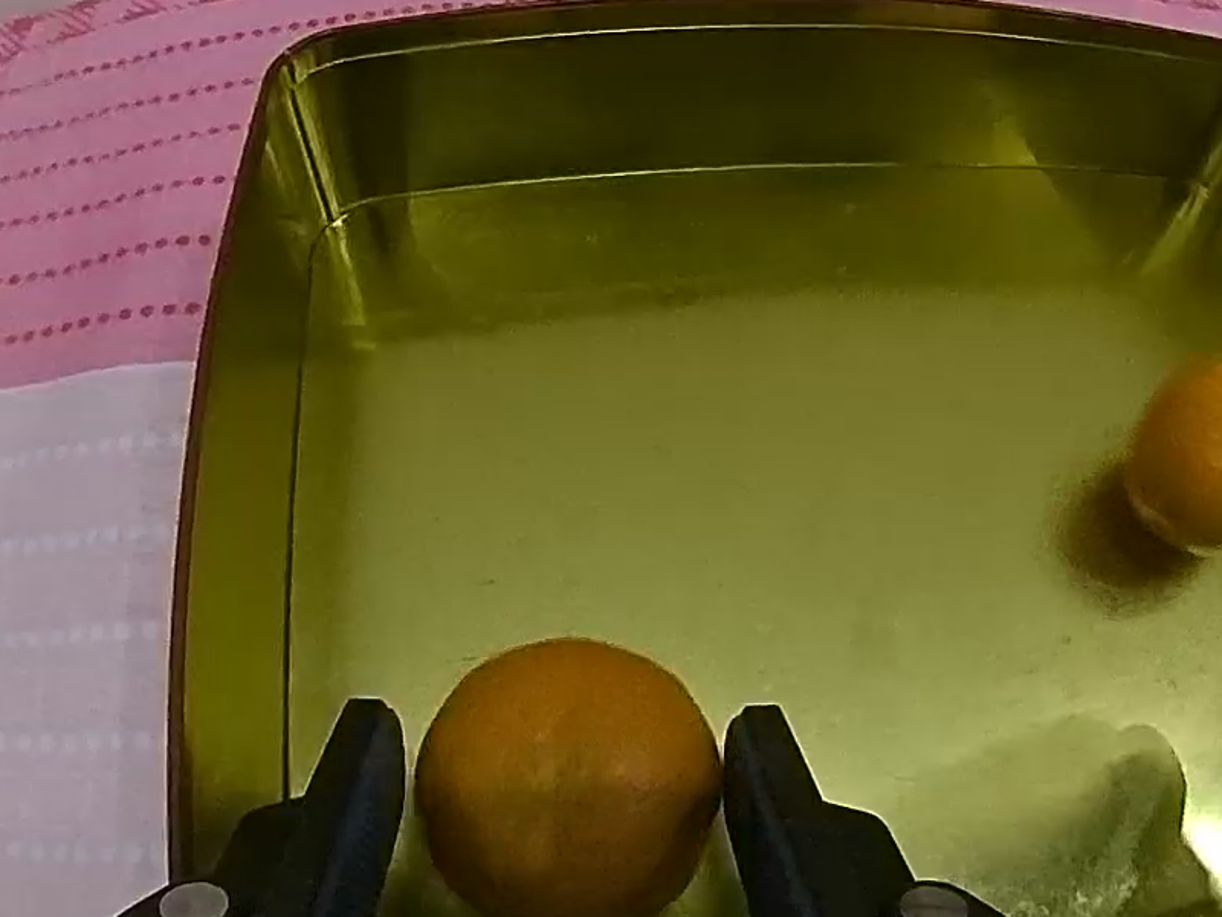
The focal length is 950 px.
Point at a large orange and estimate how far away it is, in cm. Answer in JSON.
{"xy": [565, 767], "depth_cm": 11.2}
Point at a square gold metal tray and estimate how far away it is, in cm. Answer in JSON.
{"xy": [744, 340], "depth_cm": 18.7}
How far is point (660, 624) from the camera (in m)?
0.16
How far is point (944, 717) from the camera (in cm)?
14.8
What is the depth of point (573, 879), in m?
0.11
